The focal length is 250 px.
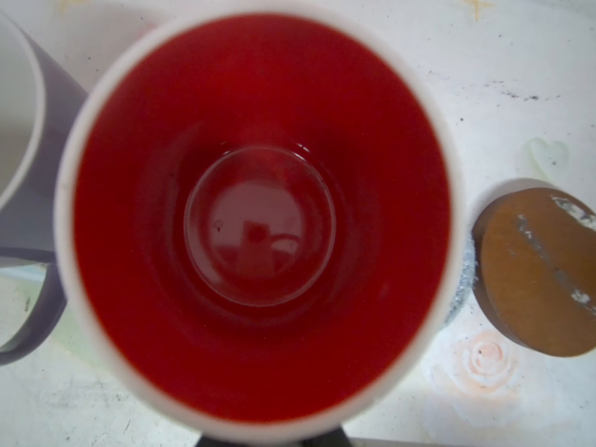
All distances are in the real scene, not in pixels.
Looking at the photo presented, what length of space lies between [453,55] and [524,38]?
7.1 cm

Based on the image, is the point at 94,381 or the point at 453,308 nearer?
the point at 94,381

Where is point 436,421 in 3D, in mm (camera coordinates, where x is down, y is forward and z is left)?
(122, 181, -90)

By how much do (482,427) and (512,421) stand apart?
0.022m

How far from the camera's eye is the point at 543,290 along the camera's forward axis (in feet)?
0.635

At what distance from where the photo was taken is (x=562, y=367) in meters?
0.202

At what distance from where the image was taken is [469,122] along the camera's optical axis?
21.4cm

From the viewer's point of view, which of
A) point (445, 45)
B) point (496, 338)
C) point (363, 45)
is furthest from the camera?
point (445, 45)

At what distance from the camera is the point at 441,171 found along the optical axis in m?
0.063

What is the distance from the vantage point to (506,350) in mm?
196

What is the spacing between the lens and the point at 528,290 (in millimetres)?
192

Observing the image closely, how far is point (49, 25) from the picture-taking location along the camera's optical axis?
16.1 cm

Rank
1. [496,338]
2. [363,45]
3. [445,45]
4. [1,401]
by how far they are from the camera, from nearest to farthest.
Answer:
[363,45], [1,401], [496,338], [445,45]

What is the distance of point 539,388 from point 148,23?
1.223 ft

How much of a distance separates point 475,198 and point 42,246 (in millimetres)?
263

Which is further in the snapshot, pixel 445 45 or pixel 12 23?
pixel 445 45

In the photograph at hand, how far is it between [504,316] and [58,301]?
26.7 centimetres

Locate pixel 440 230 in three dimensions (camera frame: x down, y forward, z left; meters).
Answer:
(0.001, 0.065, -0.034)

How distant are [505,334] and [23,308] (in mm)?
318

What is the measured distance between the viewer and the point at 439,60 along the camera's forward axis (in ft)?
0.709

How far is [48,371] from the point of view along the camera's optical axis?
5.50 inches

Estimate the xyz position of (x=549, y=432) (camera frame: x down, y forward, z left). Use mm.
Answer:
(132, 195, -170)

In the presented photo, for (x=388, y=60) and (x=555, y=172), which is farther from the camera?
(x=555, y=172)
